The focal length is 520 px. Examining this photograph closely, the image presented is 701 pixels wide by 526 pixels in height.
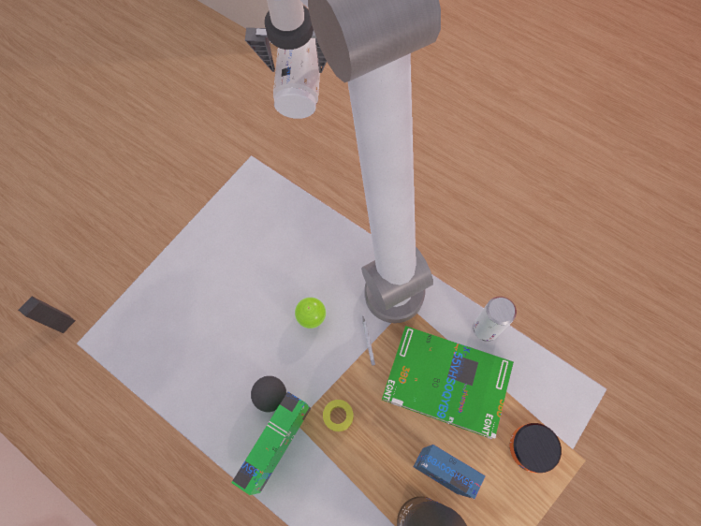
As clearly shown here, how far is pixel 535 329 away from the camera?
78.65 inches

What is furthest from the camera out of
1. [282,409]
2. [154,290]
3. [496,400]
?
[154,290]

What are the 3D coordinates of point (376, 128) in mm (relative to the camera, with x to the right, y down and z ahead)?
(31, -156, 611)

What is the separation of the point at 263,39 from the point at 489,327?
0.627 meters

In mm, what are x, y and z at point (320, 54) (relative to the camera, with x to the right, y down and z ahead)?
(-50, -350, 883)

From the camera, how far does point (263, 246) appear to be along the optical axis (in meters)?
1.130

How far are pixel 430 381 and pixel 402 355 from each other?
7.1 cm

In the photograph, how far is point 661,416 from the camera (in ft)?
6.132

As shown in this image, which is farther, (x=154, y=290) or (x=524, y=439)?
(x=154, y=290)

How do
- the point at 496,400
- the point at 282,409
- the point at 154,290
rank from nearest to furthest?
the point at 282,409 < the point at 496,400 < the point at 154,290

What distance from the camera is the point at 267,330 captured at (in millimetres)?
1061

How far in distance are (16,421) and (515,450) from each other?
184.2 cm

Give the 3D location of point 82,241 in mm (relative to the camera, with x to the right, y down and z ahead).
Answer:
(-1121, -92, 2195)

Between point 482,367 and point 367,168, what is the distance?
500 mm

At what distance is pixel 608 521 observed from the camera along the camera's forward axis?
1.750 meters

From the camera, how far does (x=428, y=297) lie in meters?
1.077

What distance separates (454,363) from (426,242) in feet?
3.890

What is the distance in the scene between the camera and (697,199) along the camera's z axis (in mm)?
2179

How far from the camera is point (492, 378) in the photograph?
98.4cm

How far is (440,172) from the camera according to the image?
2264 mm

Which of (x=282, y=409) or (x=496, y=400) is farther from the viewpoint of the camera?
(x=496, y=400)

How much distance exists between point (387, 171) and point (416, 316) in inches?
17.99

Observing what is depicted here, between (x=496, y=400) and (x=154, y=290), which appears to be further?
(x=154, y=290)
